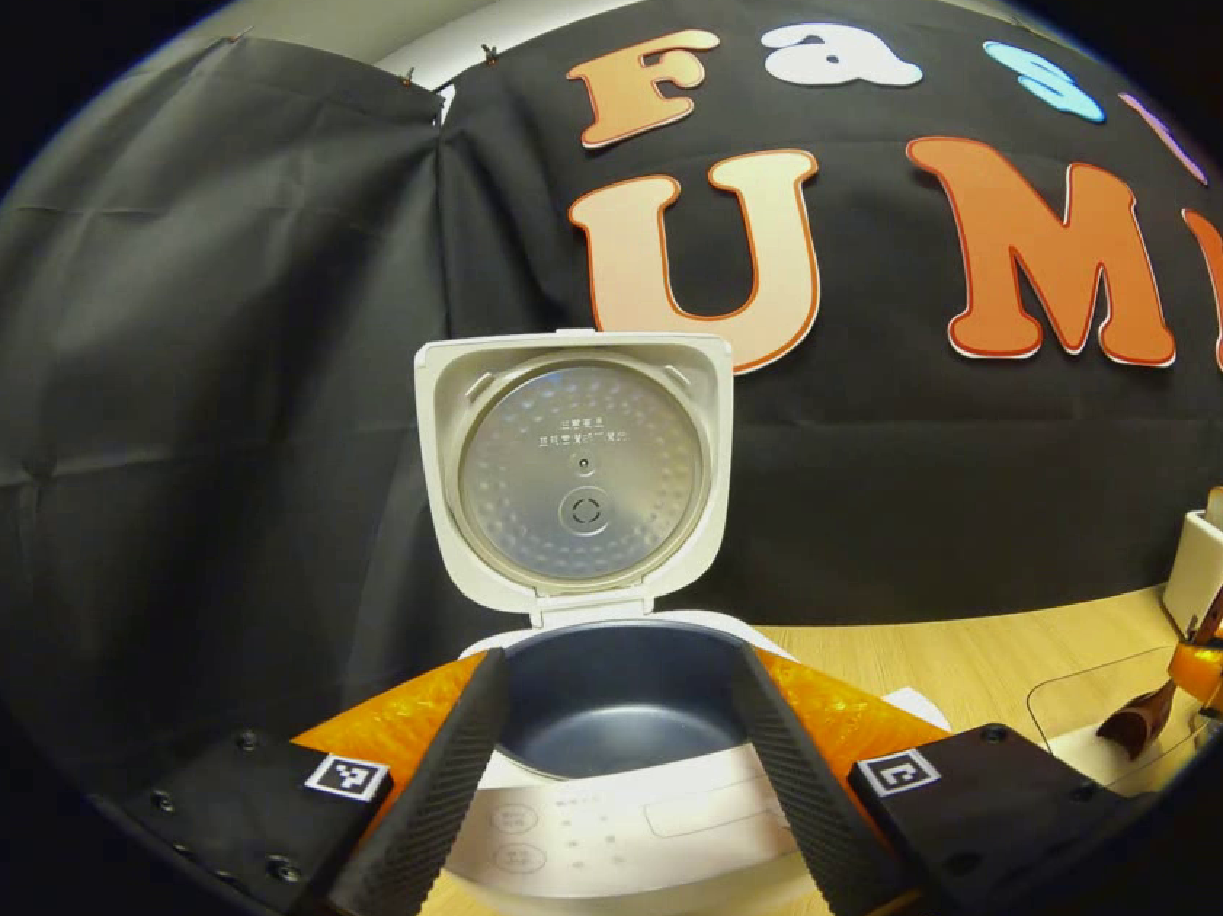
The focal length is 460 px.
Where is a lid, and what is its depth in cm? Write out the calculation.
Pixel: (573, 420)
Endpoints: (427, 486), (729, 468)
Size in pixels = √((729 − 427)² + (486 − 468)²) = 303 px
Real size ≈ 23.1 cm
Depth = focal length × real size ÷ size in pixels = 460 × 23.1 ÷ 303 = 35.1 cm
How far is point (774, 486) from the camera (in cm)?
50.1
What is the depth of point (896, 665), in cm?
40.3
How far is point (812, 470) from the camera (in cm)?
47.6
